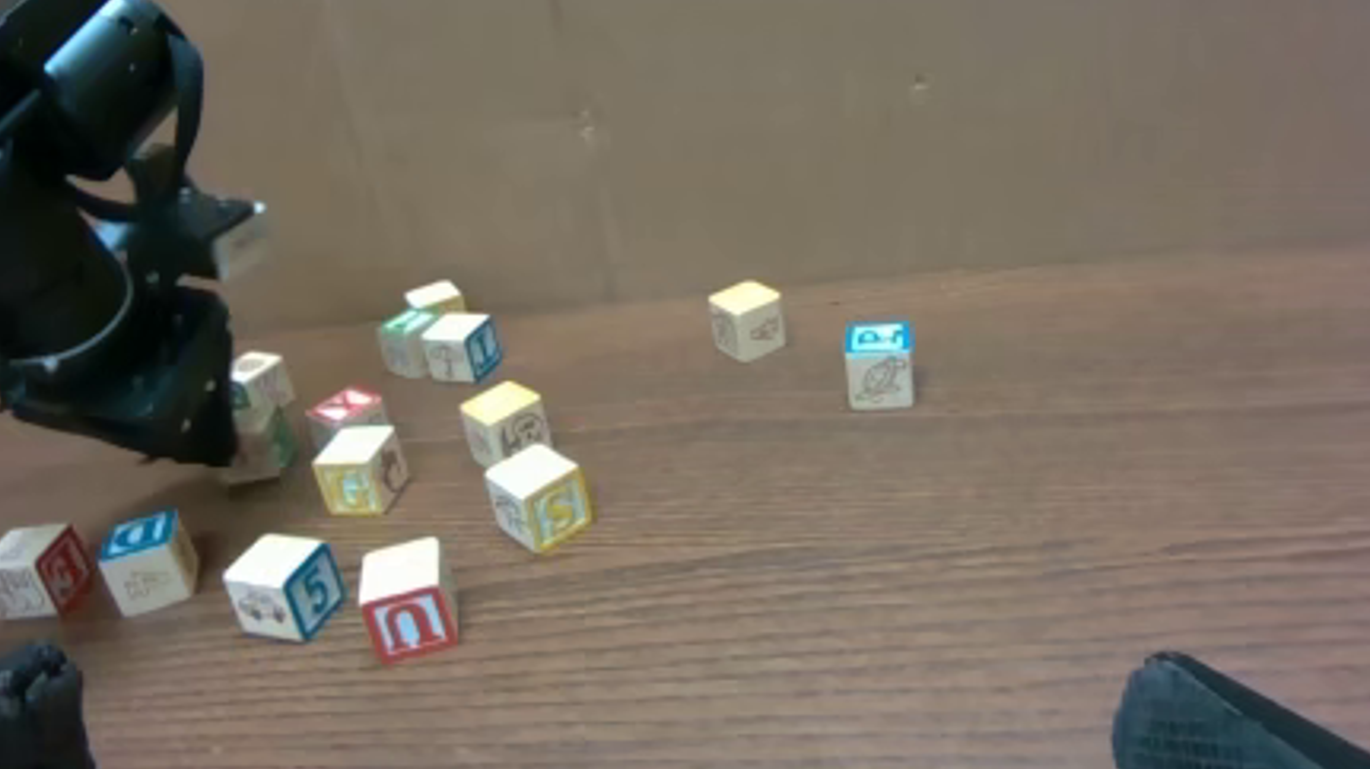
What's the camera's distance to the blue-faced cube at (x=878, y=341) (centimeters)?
That's 48.0 centimeters.
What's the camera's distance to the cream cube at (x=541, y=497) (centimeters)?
That's 42.5 centimeters.
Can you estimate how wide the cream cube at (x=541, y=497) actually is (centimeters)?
Around 4.3 centimeters, I'd say.
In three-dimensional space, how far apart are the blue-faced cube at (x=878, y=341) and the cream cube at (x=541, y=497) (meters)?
About 0.173 meters apart.
